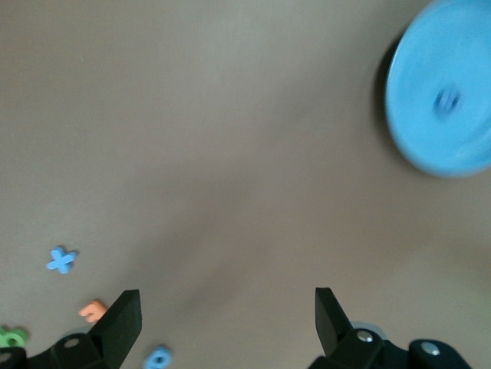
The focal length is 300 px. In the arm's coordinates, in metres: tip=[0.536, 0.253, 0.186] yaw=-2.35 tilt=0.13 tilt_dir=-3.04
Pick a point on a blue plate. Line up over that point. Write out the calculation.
Blue plate: pixel (439, 80)
Where the gripper would land: (219, 204)
Offset right in the picture ≈ 0.262 m
Offset up in the picture ≈ 0.142 m
Picture right, in the arm's axes = (cos(yaw), sin(yaw)) = (cos(-2.35), sin(-2.35)) = (-0.703, -0.711)
Picture up, in the arm's axes = (-sin(yaw), cos(yaw)) = (0.711, -0.703)
Move = offset right × picture right + offset up × picture up = 0.262 × (-0.703, -0.711) + 0.142 × (0.711, -0.703) = (-0.083, -0.286) m
New position = tip + move = (0.536, 0.253) + (-0.083, -0.286) = (0.453, -0.033) m
Length of the move = √((-0.083)² + (-0.286)²) = 0.298 m
Lined up before the move (within 0.02 m)? 0.298 ≥ 0.02, so no
